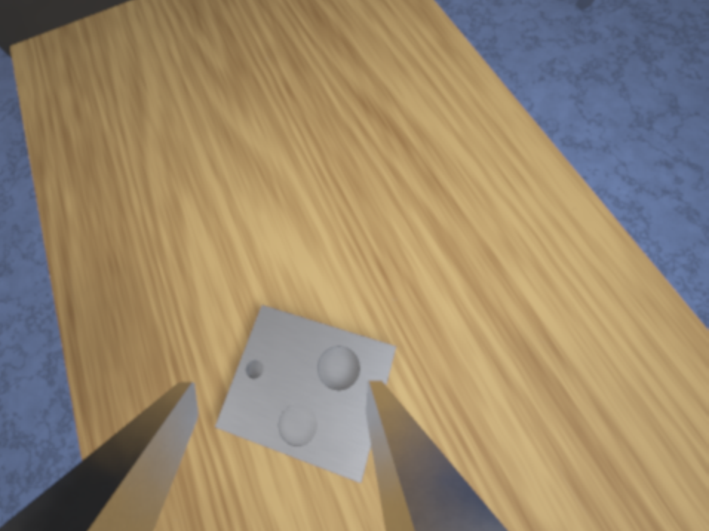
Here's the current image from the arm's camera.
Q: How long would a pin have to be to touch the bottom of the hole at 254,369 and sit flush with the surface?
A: 1 centimetre.
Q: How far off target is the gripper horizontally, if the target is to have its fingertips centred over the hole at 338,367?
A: 2 centimetres.
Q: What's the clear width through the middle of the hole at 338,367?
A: 4 centimetres.
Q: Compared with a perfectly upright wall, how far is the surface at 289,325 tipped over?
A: 90 degrees.
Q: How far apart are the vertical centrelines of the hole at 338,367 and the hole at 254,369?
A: 7 centimetres.
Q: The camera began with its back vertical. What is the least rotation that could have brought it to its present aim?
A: 71 degrees.
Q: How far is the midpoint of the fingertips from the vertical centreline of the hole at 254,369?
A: 7 centimetres.
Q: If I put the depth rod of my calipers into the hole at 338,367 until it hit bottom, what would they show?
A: 1 centimetre.
